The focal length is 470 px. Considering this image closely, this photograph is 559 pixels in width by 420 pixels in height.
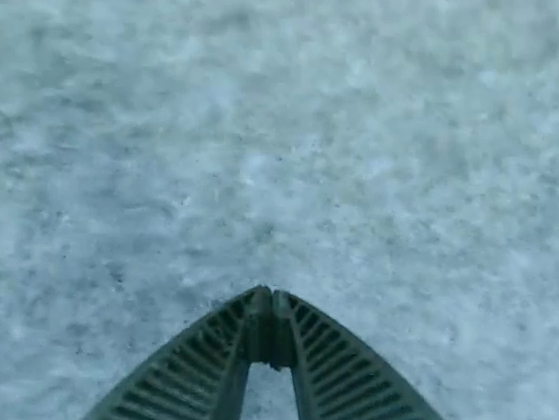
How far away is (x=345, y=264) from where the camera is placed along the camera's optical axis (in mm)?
132

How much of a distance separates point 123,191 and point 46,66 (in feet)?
0.17

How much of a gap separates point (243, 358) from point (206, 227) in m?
0.05

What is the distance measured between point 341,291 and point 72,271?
0.08 meters

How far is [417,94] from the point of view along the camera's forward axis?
0.14 meters

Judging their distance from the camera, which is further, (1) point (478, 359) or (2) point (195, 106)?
(2) point (195, 106)

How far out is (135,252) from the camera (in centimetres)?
14.2

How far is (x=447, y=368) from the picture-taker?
124 millimetres

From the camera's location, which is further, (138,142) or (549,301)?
(138,142)

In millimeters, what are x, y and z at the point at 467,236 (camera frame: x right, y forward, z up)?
(52, 130, -7)

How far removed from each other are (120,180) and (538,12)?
134 mm

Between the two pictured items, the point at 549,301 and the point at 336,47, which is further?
the point at 336,47

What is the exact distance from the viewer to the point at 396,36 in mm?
142

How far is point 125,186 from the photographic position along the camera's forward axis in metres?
0.15

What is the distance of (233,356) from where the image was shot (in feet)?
0.32

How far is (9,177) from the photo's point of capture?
0.15 meters

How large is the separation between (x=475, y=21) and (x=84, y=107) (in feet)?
0.40

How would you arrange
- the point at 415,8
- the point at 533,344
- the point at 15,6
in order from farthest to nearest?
1. the point at 15,6
2. the point at 415,8
3. the point at 533,344

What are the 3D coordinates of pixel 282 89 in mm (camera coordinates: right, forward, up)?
(1, 144, 37)

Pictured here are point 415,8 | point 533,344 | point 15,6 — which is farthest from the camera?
point 15,6

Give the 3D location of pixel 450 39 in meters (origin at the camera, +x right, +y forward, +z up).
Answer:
(0.051, 0.139, 0.051)

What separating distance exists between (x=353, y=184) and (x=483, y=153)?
0.04 meters

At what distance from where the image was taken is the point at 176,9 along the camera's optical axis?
15.4 cm
